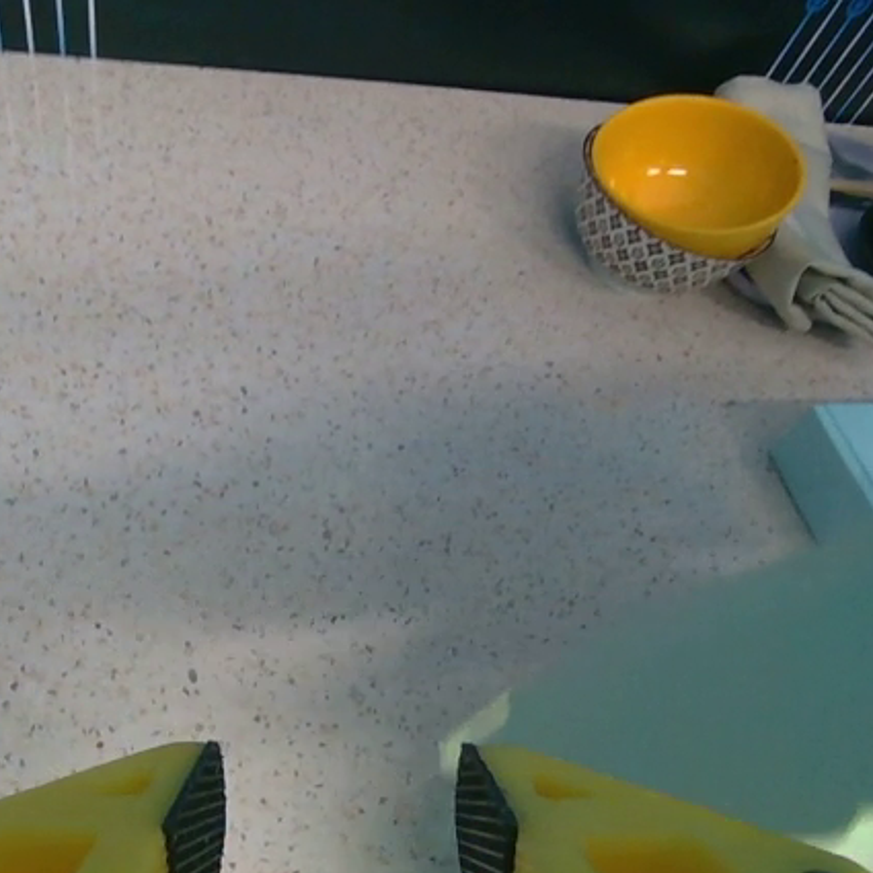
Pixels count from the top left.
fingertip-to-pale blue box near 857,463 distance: 0.387 meters
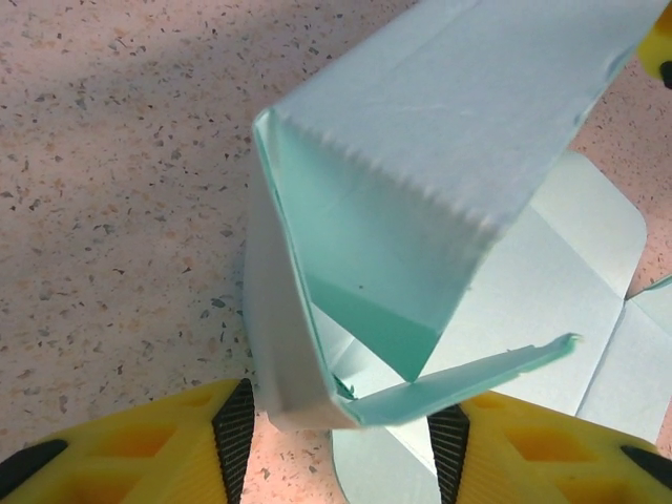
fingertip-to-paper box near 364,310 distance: 0.029 meters
